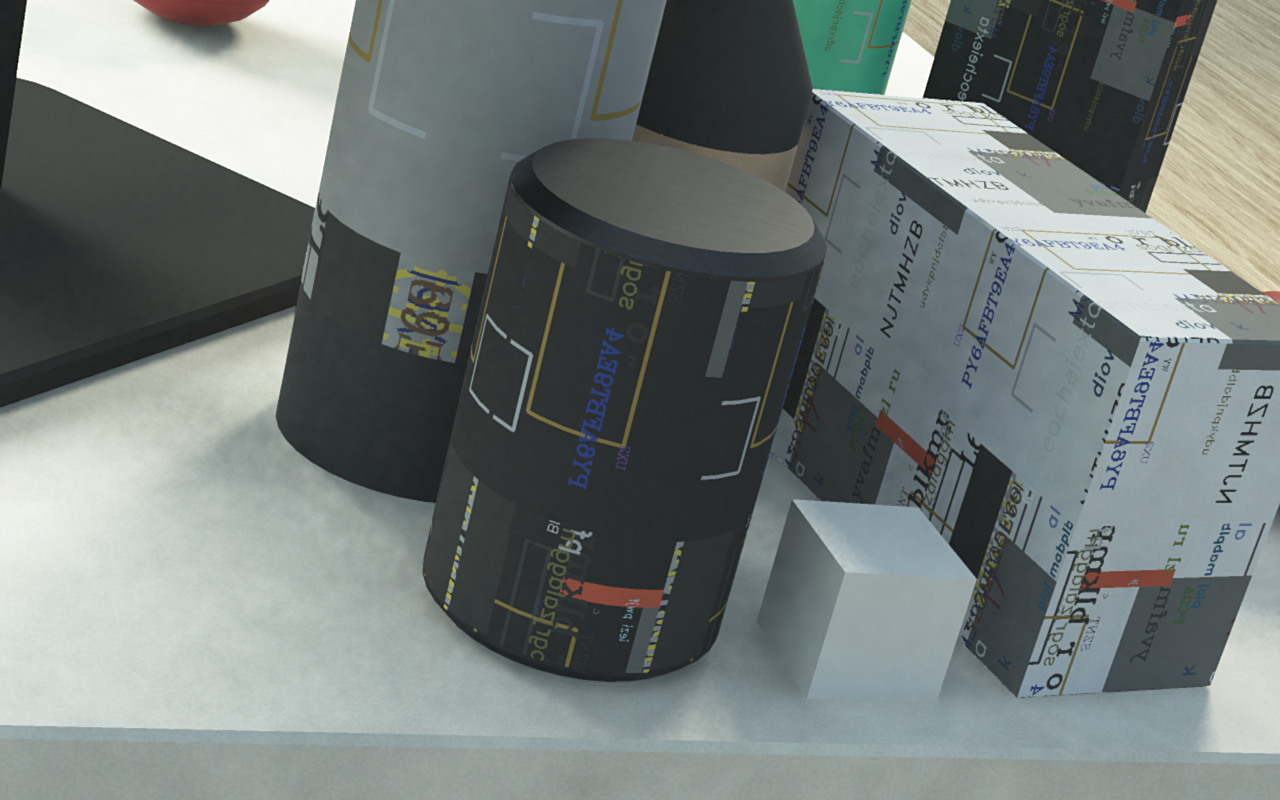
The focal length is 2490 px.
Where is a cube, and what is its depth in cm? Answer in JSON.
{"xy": [864, 602], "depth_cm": 58.8}
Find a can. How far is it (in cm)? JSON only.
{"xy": [619, 406], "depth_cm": 54.6}
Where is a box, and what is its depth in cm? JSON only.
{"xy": [1034, 391], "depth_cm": 61.5}
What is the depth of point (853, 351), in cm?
68.4
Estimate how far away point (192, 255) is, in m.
0.73
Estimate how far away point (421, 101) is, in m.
0.60
